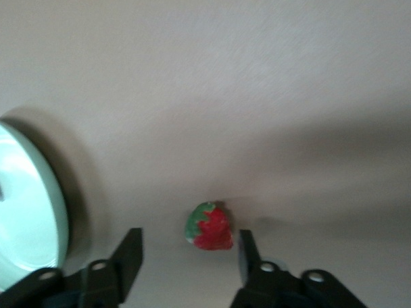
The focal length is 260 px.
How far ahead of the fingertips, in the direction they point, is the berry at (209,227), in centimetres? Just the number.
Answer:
0.9
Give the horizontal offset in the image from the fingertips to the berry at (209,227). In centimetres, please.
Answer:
right 1.1
